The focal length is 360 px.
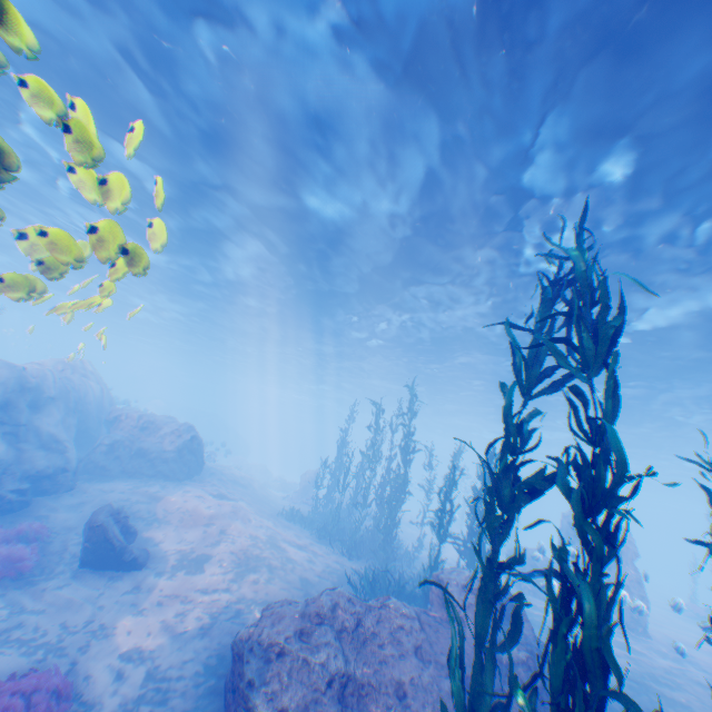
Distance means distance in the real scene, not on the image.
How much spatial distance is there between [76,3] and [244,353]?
32785mm

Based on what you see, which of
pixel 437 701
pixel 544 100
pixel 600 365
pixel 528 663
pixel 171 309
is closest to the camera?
pixel 600 365

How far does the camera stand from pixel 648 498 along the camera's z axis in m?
66.4

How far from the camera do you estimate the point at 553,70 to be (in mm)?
7949

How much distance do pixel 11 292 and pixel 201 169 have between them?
34.6 feet

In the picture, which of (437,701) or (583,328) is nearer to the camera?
(583,328)

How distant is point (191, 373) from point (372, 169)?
6225cm

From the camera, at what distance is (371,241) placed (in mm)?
15398

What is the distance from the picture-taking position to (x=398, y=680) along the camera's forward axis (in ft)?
21.4

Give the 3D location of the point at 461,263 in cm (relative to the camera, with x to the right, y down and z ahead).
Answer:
(448, -396, 1518)

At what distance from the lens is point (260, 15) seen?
8398 mm

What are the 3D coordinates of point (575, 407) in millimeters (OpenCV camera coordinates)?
(2683, 632, 4348)

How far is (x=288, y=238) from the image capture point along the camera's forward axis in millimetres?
16766

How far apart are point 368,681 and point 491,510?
4.36 m

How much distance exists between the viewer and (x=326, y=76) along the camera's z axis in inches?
367

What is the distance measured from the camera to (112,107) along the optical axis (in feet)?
39.7

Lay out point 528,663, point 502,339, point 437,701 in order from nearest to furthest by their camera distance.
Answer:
point 437,701 → point 528,663 → point 502,339

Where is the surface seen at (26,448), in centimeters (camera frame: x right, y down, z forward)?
(-1239, 349, 1338)

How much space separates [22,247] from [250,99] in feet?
26.7

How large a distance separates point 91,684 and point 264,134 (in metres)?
14.7

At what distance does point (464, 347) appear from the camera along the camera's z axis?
23328mm

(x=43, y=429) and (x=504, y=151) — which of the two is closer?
(x=504, y=151)
